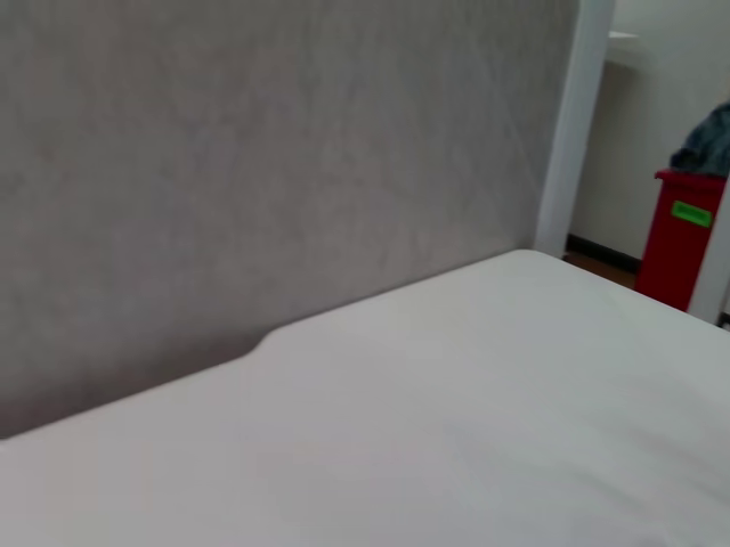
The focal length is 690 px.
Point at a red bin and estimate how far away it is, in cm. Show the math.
Position in the image: (688, 205)
Endpoints: (650, 231), (706, 245)
Span in the image = sqrt((706 - 650)^2 + (245 - 231)^2) = 58 px
Physical span: about 16.9 cm
Distance from the camera = focal length * physical span / span in the image = 690 * 16.9 / 58 = 201.1 cm
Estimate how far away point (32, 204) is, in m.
0.475
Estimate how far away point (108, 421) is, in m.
0.518
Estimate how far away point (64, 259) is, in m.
0.504
